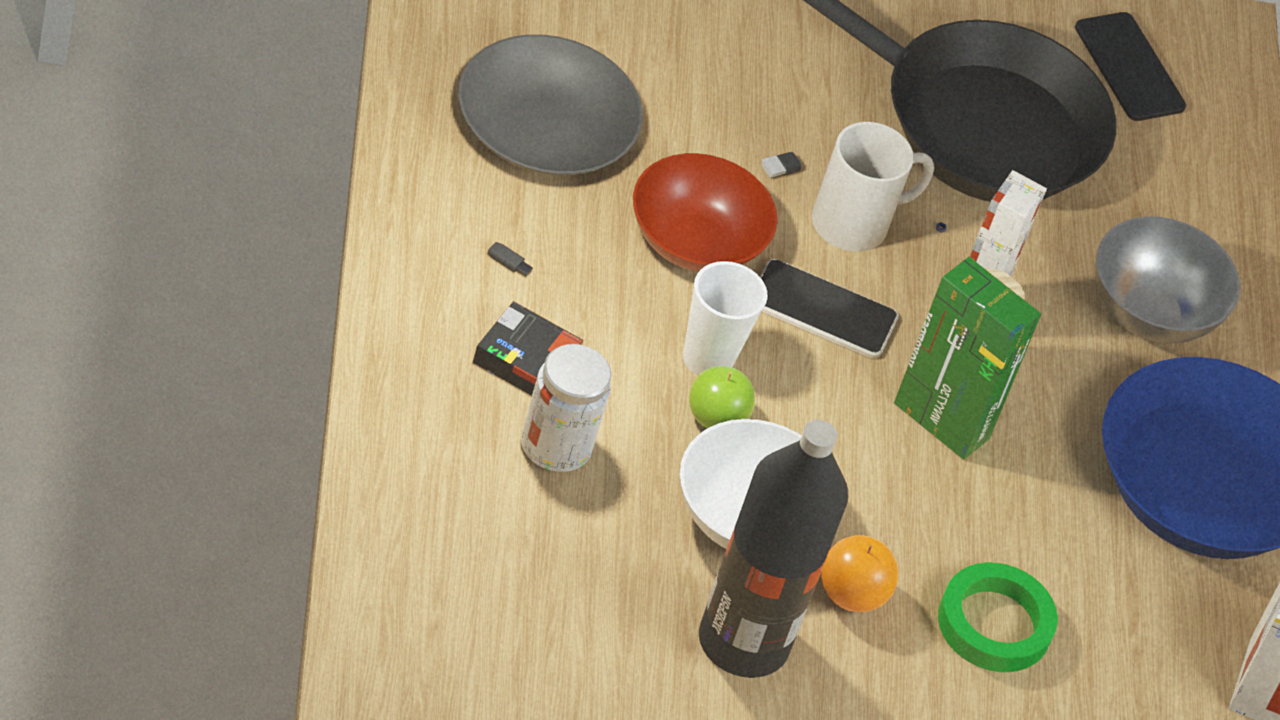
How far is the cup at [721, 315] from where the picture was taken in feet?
14.1 feet
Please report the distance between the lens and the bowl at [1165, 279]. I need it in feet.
15.0 feet
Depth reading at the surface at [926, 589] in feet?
14.0 feet
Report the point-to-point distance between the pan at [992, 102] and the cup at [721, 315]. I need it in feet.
1.8 feet
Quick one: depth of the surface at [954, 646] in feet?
13.9 feet
